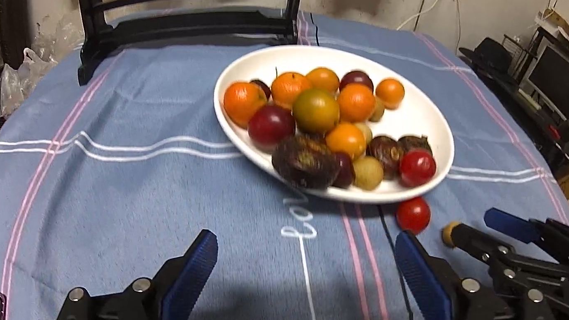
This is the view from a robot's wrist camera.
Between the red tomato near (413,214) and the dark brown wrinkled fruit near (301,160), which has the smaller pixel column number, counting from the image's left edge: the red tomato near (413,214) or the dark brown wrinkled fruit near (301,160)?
the dark brown wrinkled fruit
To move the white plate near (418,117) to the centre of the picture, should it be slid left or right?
left
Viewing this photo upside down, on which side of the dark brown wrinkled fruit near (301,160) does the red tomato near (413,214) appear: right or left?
left
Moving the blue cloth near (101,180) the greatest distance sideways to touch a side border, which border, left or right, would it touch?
right
